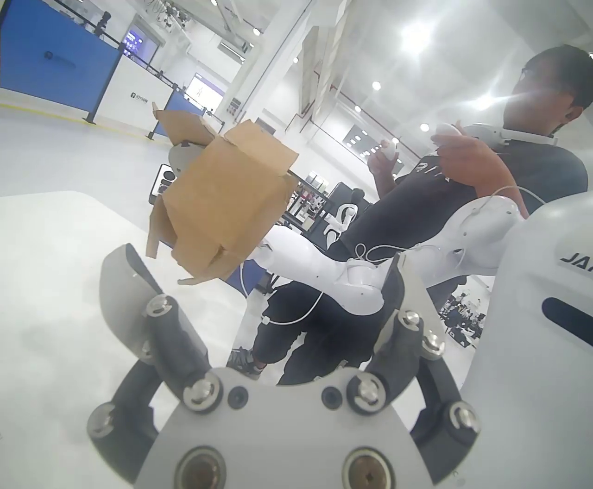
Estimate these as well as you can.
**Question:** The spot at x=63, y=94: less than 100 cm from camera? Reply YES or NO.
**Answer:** NO

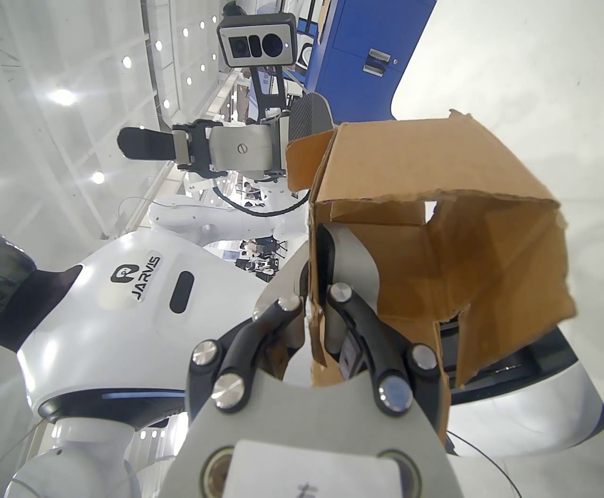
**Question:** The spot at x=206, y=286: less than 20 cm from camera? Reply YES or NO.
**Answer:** NO

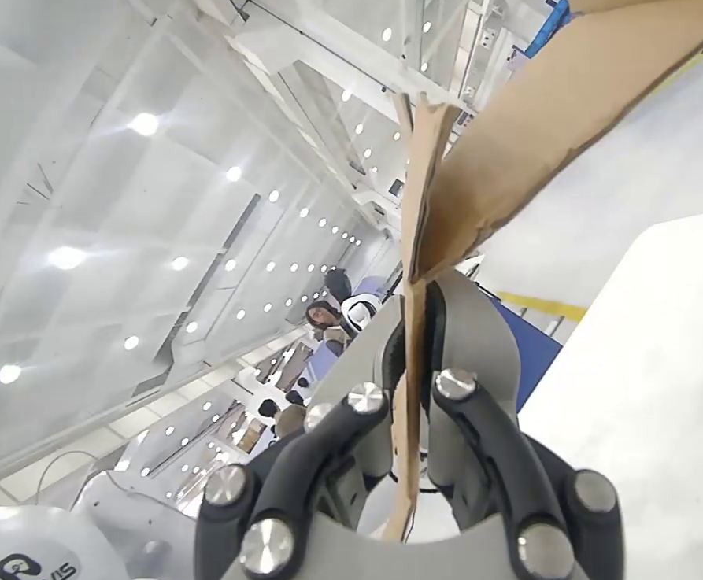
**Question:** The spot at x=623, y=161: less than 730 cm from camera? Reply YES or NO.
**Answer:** YES

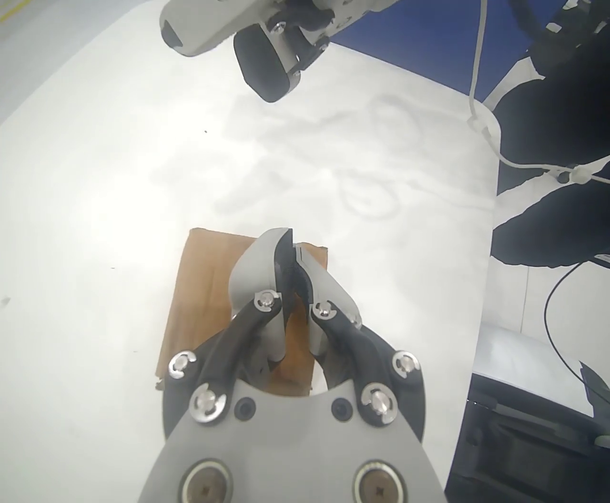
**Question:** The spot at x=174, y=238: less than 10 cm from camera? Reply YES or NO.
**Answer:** NO

